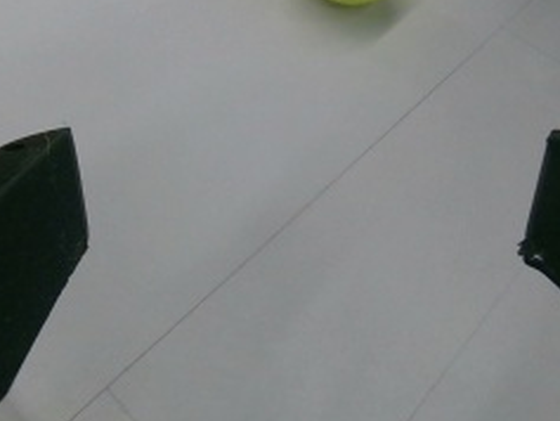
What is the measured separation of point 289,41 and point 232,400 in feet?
0.672

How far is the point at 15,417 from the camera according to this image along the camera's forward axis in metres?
0.188

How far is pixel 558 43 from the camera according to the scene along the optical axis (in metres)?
0.321

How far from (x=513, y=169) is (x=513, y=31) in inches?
4.37

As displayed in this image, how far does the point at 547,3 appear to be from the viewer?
341mm

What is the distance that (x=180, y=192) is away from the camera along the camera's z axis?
245 millimetres

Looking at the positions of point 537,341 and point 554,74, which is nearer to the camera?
point 537,341

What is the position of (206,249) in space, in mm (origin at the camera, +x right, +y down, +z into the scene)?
(-33, 17, 230)

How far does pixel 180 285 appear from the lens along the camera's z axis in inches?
8.69

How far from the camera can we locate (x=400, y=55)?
0.998 feet

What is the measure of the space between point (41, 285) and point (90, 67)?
23.0cm

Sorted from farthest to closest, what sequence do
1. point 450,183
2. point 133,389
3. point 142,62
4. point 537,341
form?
point 142,62 → point 450,183 → point 537,341 → point 133,389

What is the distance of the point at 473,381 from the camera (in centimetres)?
20.9

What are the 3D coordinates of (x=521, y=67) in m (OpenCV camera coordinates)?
(0.145, -0.086, 0.307)

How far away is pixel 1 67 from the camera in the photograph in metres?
0.277

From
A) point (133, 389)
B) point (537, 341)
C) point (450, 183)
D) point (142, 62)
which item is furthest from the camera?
point (142, 62)

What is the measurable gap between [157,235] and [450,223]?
138 millimetres

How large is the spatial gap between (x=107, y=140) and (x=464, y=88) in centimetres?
20.0

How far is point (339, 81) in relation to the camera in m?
0.290

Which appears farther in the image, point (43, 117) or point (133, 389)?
point (43, 117)

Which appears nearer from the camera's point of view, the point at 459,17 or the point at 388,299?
the point at 388,299

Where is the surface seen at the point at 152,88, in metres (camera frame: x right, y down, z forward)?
(-0.070, -0.066, 0.277)
